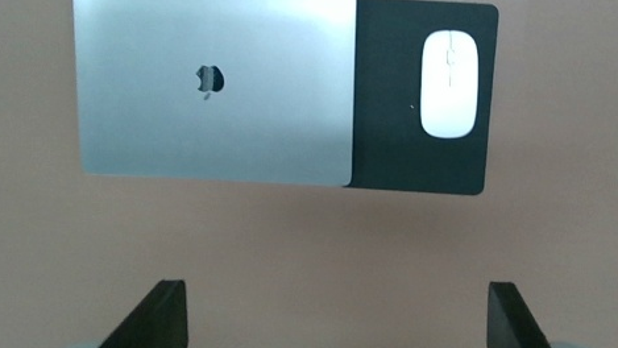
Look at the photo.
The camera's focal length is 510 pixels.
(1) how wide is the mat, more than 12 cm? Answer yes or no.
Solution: Yes.
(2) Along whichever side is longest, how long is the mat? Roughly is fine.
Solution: 21 cm.
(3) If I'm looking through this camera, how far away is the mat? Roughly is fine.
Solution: 55 cm.
